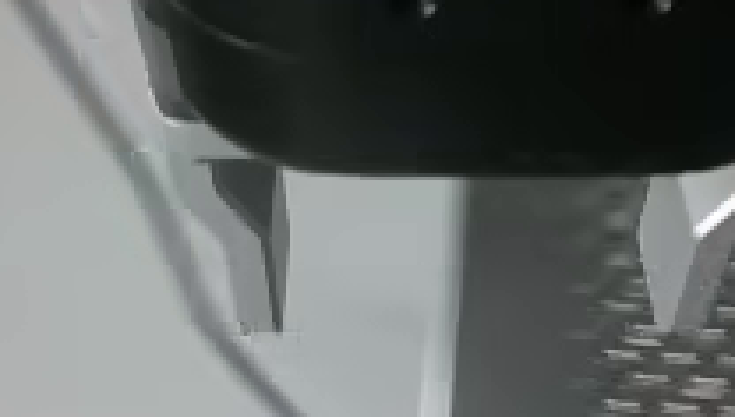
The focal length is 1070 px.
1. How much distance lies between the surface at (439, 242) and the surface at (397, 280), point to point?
roughly 2.4cm
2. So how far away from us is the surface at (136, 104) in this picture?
roughly 47.8cm
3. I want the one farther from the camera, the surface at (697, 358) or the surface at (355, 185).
the surface at (355, 185)
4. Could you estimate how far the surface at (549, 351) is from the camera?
roughly 38.7cm
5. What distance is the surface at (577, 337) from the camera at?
roughly 39.0cm
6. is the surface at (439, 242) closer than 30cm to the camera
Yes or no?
no
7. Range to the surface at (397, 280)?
roughly 41.5cm
